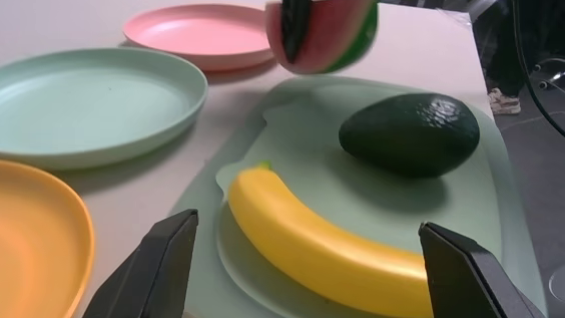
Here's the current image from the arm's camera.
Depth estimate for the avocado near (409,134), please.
roughly 0.247 metres
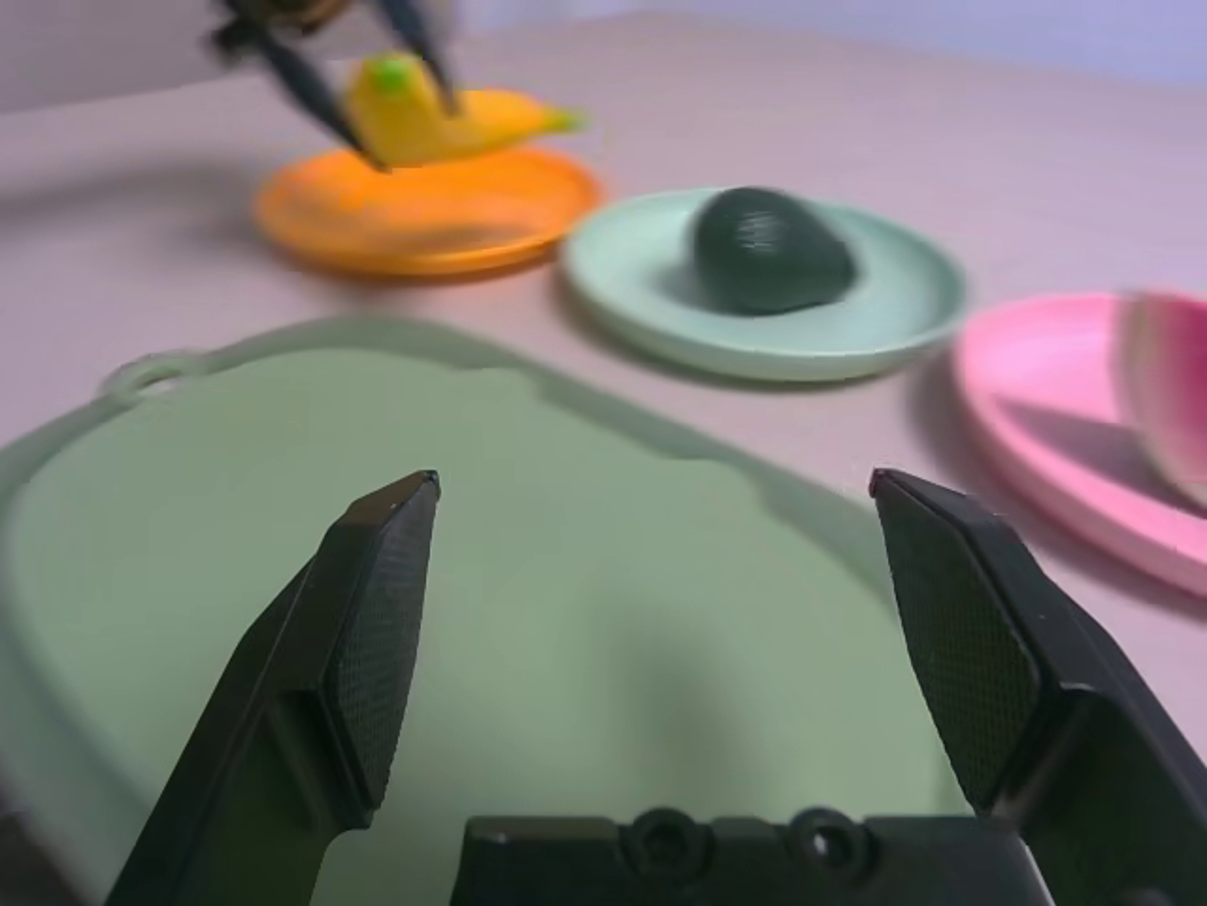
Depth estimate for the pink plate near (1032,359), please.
roughly 0.316 metres
